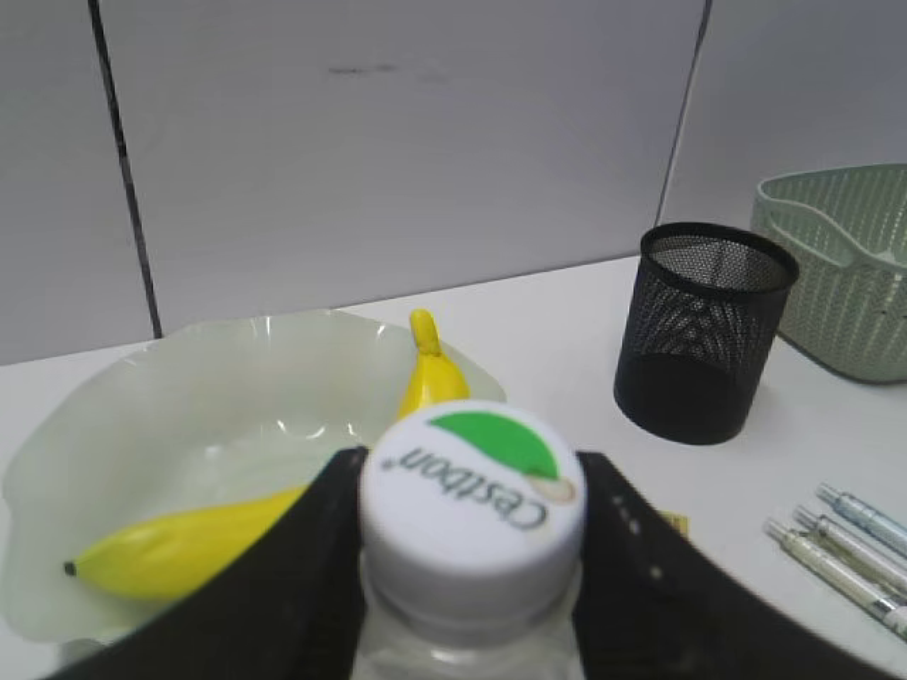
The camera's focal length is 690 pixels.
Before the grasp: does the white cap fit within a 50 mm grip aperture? yes
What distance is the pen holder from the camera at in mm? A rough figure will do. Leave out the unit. 359
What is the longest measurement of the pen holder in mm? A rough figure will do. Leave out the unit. 127
